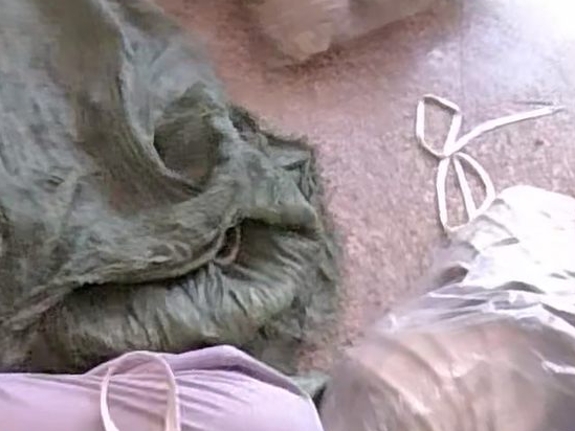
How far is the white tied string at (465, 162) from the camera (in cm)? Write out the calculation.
Endpoints: (415, 108), (561, 108)
Real size: about 22.0 cm
Size in pixels = 561 - 415 = 146 px
Focal length: about 690 px
Depth = focal length * real size / size in pixels = 690 * 22.0 / 146 = 104.0 cm
